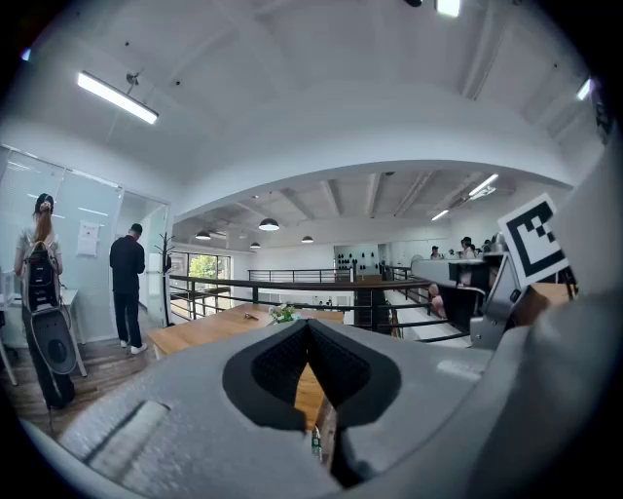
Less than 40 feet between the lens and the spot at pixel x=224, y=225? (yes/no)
yes

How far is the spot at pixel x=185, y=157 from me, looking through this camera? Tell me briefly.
8.0 feet, roughly.

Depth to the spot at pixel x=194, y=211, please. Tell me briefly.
Estimated at 7.5 feet.

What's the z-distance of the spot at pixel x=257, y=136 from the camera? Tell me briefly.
That's 6.4 feet.

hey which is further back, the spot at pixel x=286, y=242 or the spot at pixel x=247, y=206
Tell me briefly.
It's the spot at pixel x=286, y=242.

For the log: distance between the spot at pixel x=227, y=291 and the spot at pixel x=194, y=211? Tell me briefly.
Just about 21.2 feet.

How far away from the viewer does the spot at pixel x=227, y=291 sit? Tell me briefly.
I'd say 24.2 feet.

